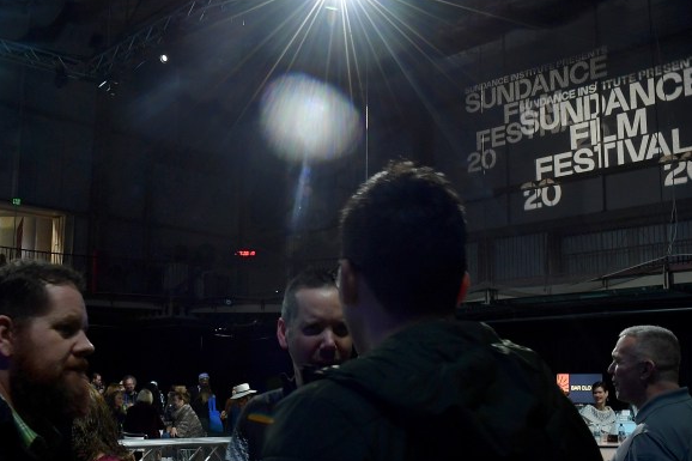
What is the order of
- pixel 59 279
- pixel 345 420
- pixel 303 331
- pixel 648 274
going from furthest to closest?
pixel 648 274, pixel 303 331, pixel 59 279, pixel 345 420

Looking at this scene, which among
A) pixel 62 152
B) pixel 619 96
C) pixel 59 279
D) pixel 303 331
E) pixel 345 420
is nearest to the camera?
pixel 345 420

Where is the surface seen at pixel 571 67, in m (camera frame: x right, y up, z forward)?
(4.67, 3.38, 16.19)

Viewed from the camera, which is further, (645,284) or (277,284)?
(277,284)

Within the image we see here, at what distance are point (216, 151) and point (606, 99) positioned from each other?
10.8 m

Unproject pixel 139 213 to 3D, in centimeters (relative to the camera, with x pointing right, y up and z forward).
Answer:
(-557, 45, 1978)

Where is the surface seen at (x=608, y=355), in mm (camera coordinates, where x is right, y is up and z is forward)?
(5076, -2431, 14819)

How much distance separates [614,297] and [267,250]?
9921mm

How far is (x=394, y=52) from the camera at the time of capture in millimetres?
19288

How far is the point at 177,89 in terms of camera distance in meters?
21.0

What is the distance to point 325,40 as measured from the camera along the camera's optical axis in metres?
19.8

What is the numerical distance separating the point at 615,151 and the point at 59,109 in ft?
43.2

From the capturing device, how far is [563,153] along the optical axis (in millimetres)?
16097

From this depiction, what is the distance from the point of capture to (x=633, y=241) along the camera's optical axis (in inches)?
588

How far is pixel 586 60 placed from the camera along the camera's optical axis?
1598 centimetres

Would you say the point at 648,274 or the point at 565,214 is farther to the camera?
the point at 565,214

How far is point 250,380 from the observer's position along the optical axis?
19.4 metres

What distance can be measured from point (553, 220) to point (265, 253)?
802 centimetres

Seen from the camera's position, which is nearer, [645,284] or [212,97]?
[645,284]

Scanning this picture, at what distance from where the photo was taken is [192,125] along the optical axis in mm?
21214

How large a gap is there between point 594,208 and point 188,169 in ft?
36.1

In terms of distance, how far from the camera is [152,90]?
20477 millimetres

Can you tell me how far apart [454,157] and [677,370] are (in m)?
15.0
